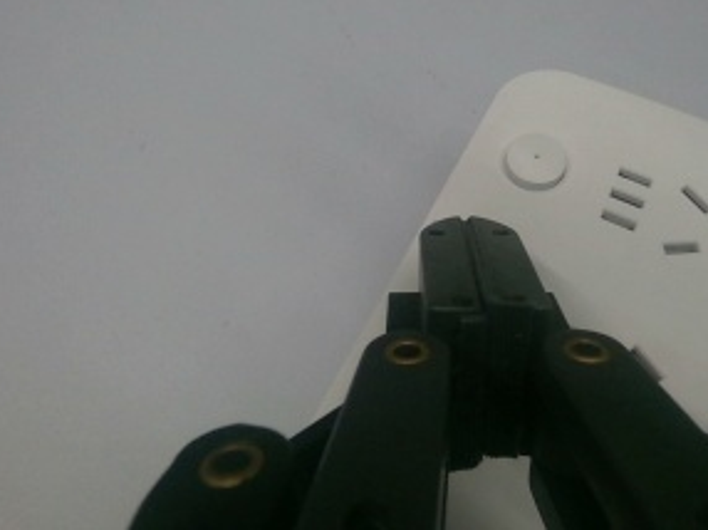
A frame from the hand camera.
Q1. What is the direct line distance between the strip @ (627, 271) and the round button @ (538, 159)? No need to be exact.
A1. 3 centimetres

